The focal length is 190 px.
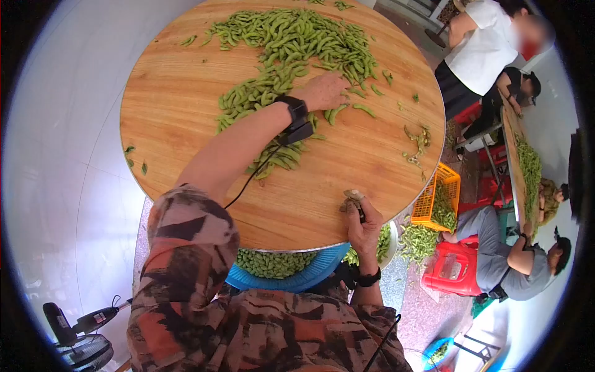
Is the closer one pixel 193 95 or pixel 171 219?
pixel 171 219

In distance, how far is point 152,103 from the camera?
0.400m

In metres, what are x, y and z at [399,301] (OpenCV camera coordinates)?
(0.795, 0.930, 1.046)

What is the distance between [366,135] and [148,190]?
548 millimetres

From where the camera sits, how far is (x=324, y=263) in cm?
42.4

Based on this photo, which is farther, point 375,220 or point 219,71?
point 219,71

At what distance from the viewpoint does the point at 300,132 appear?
1.095 feet

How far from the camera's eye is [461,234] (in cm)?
90.3

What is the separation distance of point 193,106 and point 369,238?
49.6 cm

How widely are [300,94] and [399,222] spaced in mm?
1198

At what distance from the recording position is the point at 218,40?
455 millimetres

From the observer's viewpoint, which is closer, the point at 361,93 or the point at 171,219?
the point at 171,219

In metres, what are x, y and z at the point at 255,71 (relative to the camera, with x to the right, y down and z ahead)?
(-0.102, -0.278, 0.435)

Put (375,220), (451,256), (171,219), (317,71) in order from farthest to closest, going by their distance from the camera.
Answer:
(451,256) → (317,71) → (375,220) → (171,219)

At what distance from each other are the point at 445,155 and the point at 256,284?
5.838 ft

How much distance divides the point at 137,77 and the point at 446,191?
6.611 ft

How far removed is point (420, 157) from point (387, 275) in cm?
103.6

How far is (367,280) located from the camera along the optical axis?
1.114 ft

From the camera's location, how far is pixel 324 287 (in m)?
0.440

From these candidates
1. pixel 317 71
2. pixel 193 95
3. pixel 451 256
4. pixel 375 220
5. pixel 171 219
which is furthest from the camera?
pixel 451 256

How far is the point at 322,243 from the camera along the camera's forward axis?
1.211 feet

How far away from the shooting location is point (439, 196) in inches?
45.06

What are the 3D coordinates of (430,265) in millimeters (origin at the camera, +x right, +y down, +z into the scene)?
(1099, 711, 1125)
